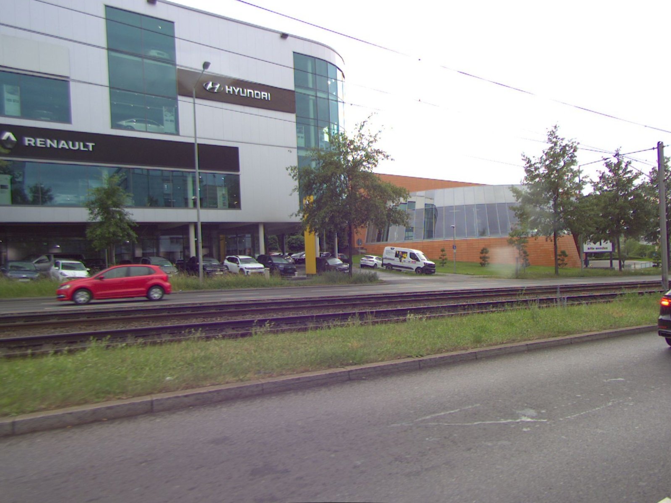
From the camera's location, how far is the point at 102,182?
71.6ft

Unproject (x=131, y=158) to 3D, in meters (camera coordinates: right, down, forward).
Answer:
(-15.27, -6.69, 31.03)

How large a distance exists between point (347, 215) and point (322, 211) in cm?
170

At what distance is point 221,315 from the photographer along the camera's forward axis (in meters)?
10.4

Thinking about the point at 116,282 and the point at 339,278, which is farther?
the point at 339,278

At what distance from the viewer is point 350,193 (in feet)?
90.2

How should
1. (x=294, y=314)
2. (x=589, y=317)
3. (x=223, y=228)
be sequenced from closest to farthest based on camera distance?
(x=589, y=317), (x=294, y=314), (x=223, y=228)

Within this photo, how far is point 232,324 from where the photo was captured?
9.40 metres

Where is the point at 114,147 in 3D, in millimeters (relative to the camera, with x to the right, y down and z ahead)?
(-16243, -7344, 30523)

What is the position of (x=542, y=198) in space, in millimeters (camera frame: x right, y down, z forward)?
(19810, -4899, 39402)

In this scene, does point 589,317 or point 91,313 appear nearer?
point 589,317

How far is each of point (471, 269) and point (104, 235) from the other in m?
34.8

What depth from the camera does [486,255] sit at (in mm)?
56391

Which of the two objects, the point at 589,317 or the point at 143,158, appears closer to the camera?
the point at 589,317

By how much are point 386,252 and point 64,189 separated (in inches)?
1115

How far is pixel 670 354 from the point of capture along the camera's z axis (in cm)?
631

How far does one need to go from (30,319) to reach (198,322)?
364 centimetres

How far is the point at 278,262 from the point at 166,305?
20585mm

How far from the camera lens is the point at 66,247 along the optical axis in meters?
36.8

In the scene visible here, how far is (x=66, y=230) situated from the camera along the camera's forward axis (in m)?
44.2

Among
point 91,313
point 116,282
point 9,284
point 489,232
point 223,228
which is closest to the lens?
point 91,313

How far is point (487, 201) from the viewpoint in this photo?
193 feet

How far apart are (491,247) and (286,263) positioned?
114 ft
